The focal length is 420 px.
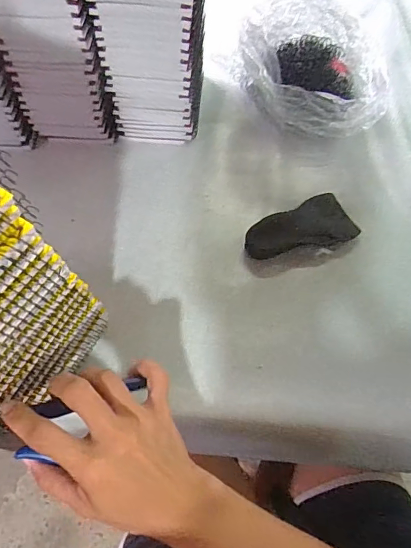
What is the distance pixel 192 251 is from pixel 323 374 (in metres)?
0.172

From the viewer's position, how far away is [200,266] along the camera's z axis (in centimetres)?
42.4

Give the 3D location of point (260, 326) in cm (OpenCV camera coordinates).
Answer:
(5.1, 4.9, 39.8)

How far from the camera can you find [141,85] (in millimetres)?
445

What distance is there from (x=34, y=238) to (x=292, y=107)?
30.4cm

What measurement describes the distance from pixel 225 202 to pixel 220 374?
0.616 feet

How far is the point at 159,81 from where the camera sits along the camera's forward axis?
438 mm

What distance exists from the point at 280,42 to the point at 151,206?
0.240 metres

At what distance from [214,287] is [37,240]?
19.6 cm

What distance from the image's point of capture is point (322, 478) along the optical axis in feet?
1.599

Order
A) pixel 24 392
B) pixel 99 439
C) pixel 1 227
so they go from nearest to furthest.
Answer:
pixel 1 227
pixel 99 439
pixel 24 392

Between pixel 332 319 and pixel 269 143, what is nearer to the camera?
pixel 332 319

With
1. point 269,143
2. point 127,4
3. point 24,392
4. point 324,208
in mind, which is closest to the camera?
point 24,392

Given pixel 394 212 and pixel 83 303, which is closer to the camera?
pixel 83 303

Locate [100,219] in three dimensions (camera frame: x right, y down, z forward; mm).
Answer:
(-112, -58, 452)

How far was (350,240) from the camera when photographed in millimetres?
429

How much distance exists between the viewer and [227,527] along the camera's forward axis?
0.914ft

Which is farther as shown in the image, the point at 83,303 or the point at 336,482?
the point at 336,482

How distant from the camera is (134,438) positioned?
26.8 centimetres

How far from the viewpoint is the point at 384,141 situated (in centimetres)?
49.6

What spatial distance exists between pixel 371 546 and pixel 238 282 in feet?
1.039

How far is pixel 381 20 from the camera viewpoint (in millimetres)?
596

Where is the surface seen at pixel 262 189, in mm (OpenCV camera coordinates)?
(64, -94, 474)
